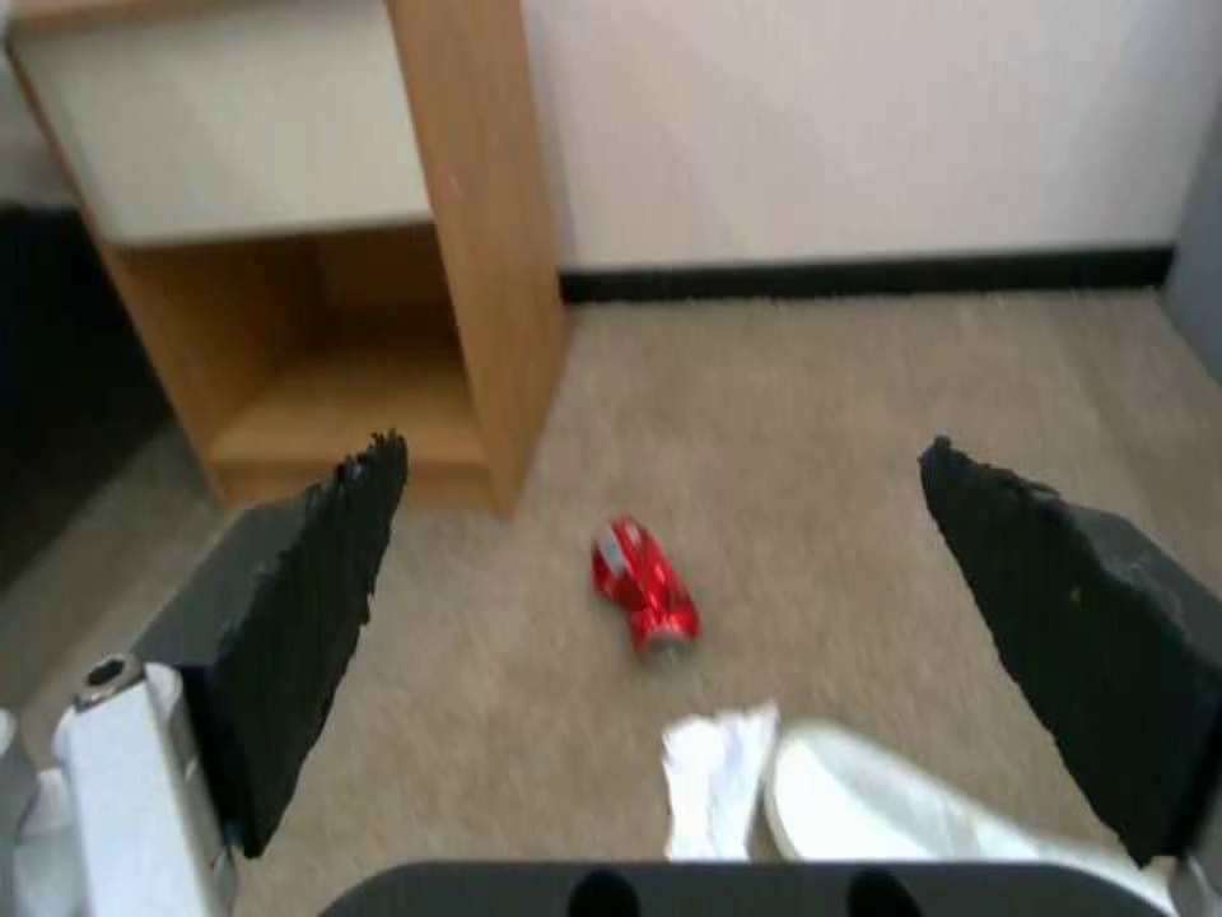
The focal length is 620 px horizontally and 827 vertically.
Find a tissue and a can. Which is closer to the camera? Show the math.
Tissue: pixel (714, 777), depth ≈ 48.8 cm
Can: pixel (644, 594), depth ≈ 57.6 cm
Compare the depths: 48.8 < 57.6
Answer: tissue
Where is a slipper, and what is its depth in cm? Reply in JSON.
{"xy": [878, 803], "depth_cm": 43.6}
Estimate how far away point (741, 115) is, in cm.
83.4
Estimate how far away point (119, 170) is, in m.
0.586
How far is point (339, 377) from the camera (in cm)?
83.1
